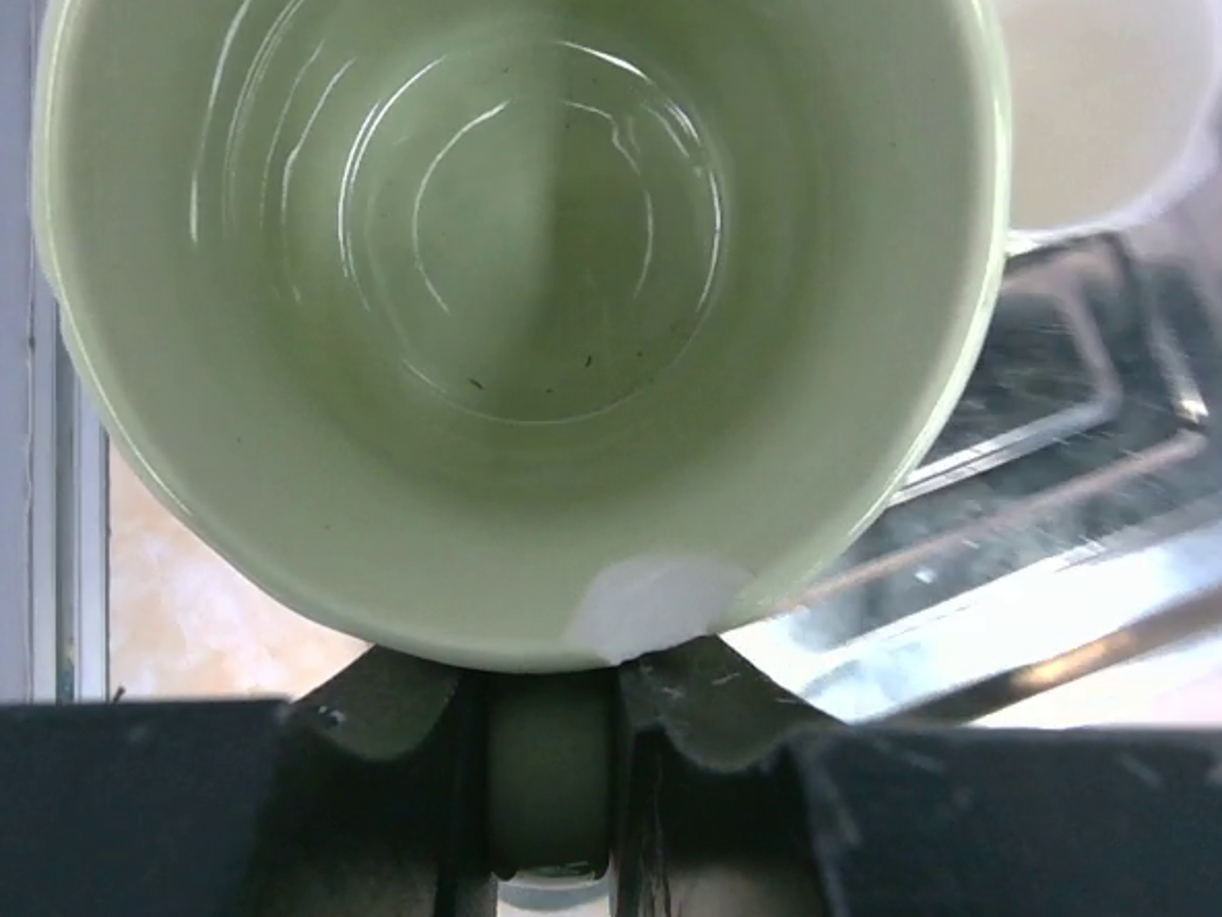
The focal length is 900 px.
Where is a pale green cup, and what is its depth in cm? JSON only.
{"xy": [519, 211], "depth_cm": 13.9}
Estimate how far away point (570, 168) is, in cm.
13.9
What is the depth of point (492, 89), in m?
0.14
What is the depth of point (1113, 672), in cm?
28.9
